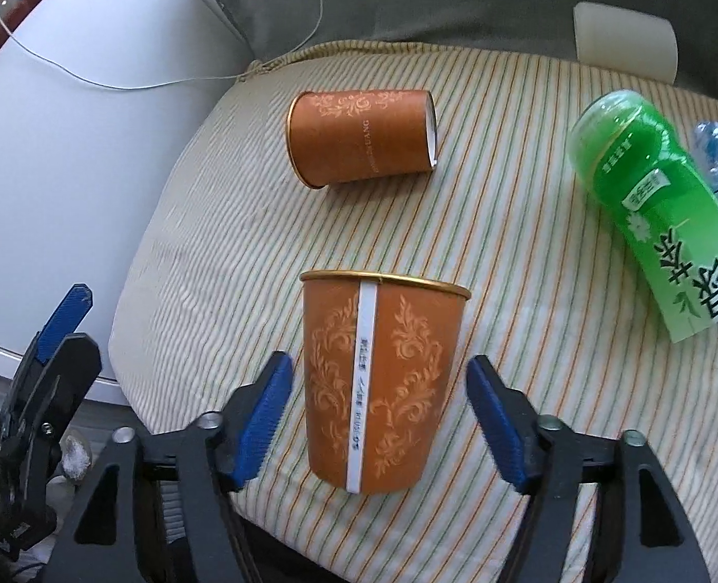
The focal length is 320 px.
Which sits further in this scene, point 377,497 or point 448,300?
point 377,497

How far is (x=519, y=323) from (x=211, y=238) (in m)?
0.267

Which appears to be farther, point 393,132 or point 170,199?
point 170,199

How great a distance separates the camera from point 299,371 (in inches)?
7.60

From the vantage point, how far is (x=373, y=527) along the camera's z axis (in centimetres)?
14.0

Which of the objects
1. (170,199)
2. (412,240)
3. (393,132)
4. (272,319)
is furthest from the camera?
(170,199)

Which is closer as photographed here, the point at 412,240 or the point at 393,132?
the point at 393,132

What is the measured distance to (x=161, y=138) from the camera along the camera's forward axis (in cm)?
37.8

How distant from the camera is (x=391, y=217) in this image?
201 millimetres

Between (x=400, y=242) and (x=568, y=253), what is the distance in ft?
0.332

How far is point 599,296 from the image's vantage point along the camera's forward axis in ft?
0.429

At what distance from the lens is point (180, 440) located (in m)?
0.068

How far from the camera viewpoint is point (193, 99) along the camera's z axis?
15.47 inches

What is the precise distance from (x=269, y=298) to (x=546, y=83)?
280 mm

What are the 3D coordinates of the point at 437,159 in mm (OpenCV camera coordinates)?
(54, -92, 201)

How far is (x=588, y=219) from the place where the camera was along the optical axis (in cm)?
14.5

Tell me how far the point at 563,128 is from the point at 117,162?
1.740 feet

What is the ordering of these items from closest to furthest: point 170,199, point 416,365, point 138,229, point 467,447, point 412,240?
point 416,365 → point 467,447 → point 412,240 → point 170,199 → point 138,229

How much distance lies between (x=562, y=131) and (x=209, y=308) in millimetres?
309

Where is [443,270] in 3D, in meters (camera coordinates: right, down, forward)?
(0.047, -0.012, 0.174)

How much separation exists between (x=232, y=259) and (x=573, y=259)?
0.814ft

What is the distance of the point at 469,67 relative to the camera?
0.729ft

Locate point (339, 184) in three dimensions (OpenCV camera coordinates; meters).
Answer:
(-0.015, -0.081, 0.230)
